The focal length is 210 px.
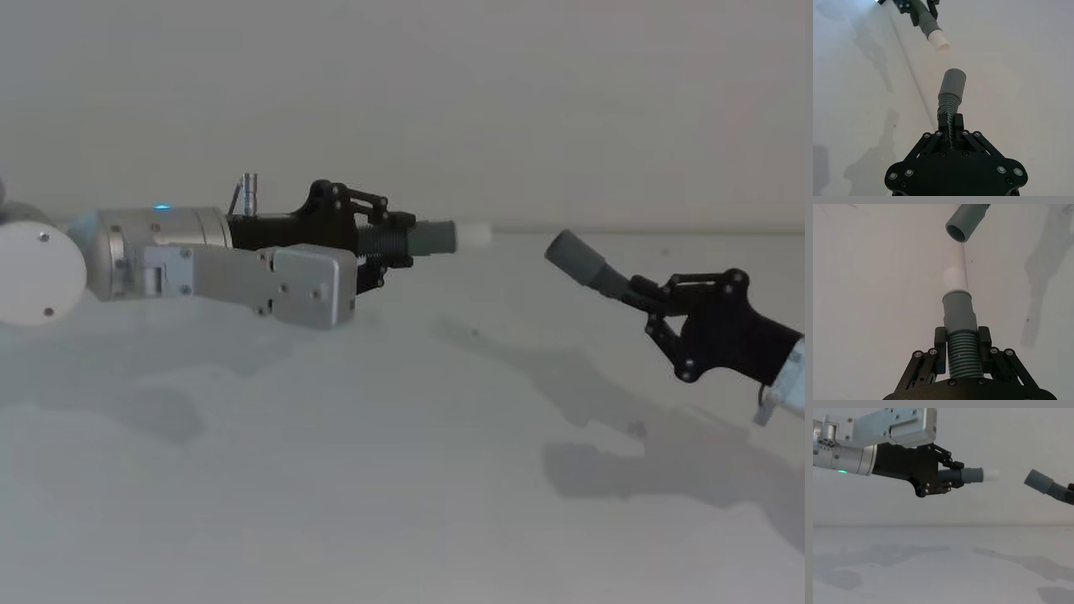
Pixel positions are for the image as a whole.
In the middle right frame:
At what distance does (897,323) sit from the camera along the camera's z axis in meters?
0.30

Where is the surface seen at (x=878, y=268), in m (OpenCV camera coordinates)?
(-0.097, -0.050, 0.318)

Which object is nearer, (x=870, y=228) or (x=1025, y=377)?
(x=1025, y=377)

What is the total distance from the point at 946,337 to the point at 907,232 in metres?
0.22

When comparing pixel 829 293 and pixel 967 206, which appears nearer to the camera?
pixel 967 206

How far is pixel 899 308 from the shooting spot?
0.31 m

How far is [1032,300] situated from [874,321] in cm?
23.0

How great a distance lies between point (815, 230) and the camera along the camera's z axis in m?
0.34

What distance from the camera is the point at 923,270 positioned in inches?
12.24

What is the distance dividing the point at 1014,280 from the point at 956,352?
18.6 centimetres

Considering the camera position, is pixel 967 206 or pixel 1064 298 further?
pixel 1064 298

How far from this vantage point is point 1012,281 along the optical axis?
0.29m

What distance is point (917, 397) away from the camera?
10.0cm

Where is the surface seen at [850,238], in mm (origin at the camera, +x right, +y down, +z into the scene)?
(-144, -98, 331)

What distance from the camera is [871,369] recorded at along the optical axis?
0.996ft

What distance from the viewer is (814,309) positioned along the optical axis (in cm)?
32.4

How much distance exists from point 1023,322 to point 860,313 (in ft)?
0.78
